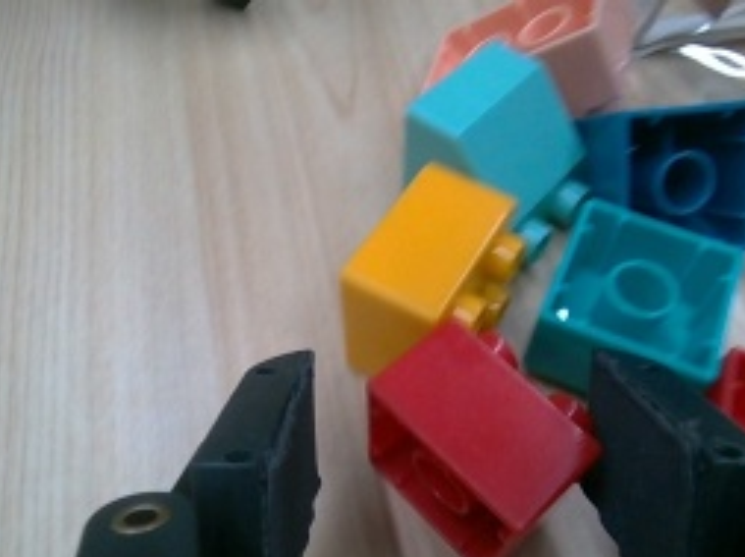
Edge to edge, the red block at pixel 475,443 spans 2.6 cm.
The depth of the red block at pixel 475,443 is 8.0 cm.
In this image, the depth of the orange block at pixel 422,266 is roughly 10.9 cm.
